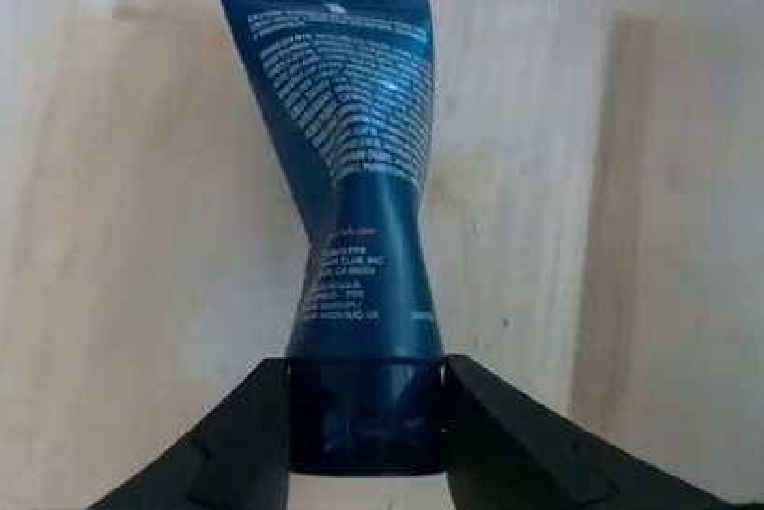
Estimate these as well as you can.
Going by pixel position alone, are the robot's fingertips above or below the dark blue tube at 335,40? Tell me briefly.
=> In the photo, the robot's fingertips are below the dark blue tube at 335,40.
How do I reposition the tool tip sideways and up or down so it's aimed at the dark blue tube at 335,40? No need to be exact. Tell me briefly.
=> It needs 1cm left and 6cm up.
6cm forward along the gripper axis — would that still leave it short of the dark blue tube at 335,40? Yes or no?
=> No
